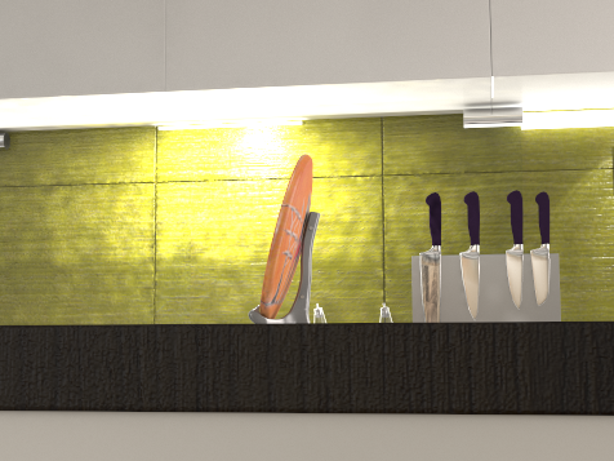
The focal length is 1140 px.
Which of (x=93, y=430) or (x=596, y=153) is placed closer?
(x=93, y=430)

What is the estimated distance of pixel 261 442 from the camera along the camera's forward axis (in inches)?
27.2

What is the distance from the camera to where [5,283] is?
8.67 feet

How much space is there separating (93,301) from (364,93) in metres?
0.80

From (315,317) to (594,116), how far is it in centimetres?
73

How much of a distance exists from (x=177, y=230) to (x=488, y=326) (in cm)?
196

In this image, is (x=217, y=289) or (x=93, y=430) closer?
(x=93, y=430)

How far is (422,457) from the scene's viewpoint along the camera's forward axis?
67cm

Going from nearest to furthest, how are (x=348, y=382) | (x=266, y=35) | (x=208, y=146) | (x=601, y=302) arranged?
(x=348, y=382) → (x=266, y=35) → (x=601, y=302) → (x=208, y=146)

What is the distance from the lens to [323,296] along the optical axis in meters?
2.53

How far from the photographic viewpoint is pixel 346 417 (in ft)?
2.24

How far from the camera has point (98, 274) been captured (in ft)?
8.57

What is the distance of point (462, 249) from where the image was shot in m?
2.49

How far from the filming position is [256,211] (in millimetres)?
2569

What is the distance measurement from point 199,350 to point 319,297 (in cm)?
183

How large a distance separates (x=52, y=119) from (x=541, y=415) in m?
2.04

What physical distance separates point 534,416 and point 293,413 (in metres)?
0.14

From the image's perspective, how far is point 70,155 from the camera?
2.65 m

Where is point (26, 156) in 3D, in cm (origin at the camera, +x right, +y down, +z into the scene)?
(-66, -17, 267)

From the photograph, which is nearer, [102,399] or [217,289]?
[102,399]

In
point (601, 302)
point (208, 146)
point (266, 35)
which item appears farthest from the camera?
point (208, 146)

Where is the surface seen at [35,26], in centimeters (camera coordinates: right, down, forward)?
(-56, -42, 234)

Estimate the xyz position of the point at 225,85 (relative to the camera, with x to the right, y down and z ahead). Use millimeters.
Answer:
(-163, -287, 2261)
